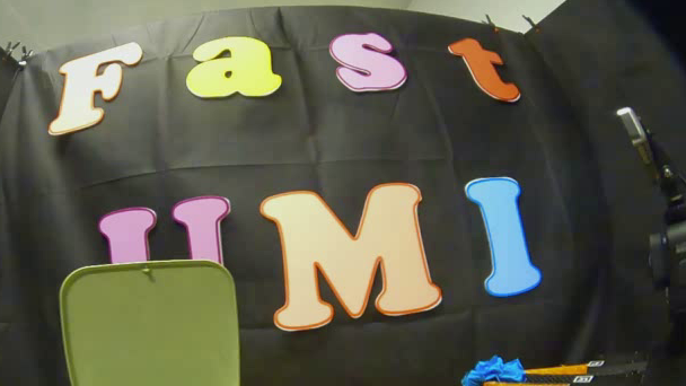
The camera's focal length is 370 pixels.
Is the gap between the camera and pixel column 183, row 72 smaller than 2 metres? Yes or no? Yes.
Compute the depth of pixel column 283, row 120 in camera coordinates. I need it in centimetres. Approx. 79.0 centimetres.
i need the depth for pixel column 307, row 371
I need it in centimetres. Approx. 61.7 centimetres.
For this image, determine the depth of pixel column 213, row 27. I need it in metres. Approx. 0.883 metres.
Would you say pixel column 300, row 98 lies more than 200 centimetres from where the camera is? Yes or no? No.
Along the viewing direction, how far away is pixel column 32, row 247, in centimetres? Approx. 59.0 centimetres.
